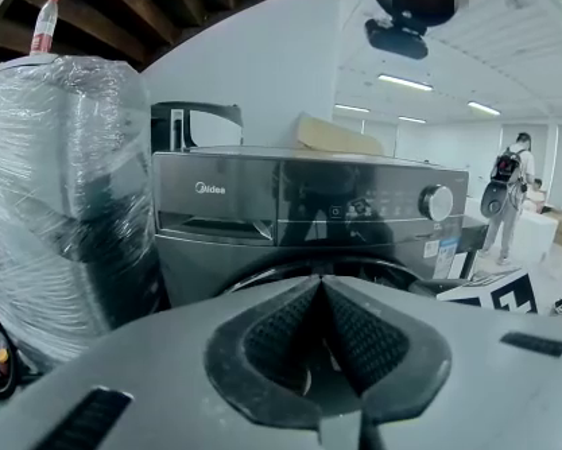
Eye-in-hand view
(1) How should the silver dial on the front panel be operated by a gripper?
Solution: grip its rim and rotate gently
(2) Between the surface at (182, 299) and the machine at (311, 208), what's the distance? Answer in millimetres. Tell me briefly.
Solution: 286 mm
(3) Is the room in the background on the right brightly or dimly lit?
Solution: brightly
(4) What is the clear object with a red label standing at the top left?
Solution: a plastic bottle
